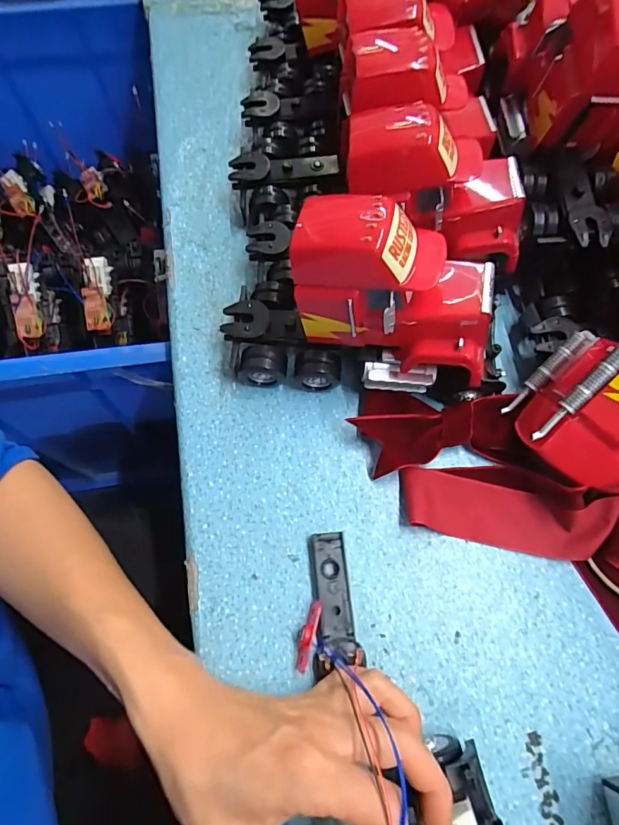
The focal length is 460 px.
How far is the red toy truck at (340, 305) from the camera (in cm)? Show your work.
Edge pixels: (223, 310), (493, 310)
True size ≈ 17.3 cm
Size in pixels = 493 - 223 = 270 px
Depth = focal length · true size / size in pixels = 460 · 17.3 / 270 = 29.5 cm
